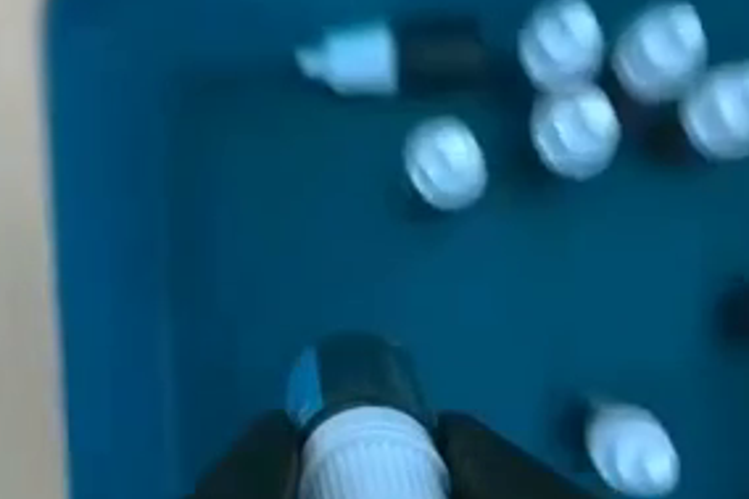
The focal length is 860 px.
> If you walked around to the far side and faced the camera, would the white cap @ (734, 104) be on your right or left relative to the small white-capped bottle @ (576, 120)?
left
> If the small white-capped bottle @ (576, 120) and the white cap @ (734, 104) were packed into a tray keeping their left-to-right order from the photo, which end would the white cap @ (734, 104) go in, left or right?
right
